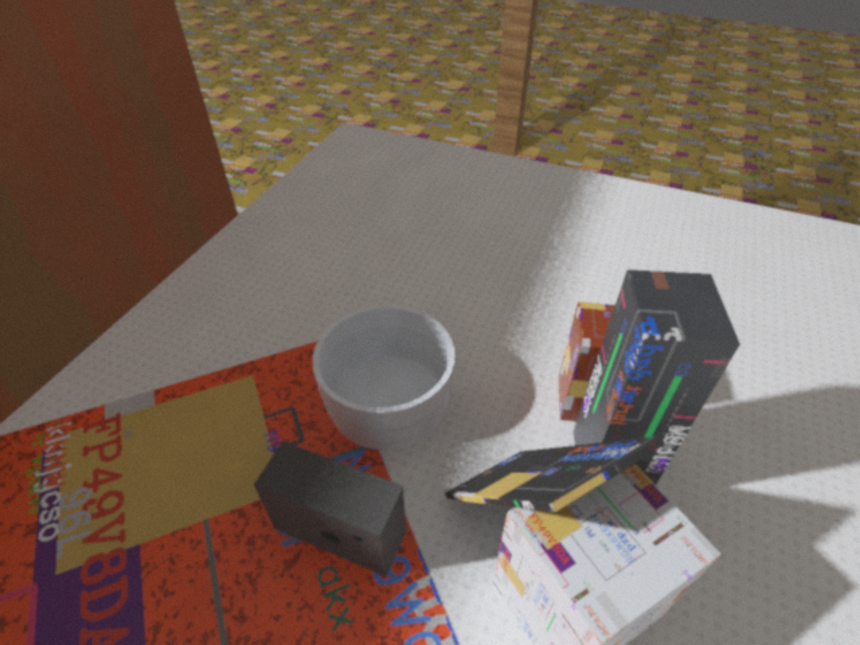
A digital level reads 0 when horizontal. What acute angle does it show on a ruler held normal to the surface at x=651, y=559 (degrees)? 90
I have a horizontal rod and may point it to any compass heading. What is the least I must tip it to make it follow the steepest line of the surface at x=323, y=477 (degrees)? 0
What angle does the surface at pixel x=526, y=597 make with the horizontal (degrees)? 90
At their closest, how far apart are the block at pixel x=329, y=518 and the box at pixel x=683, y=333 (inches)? 5
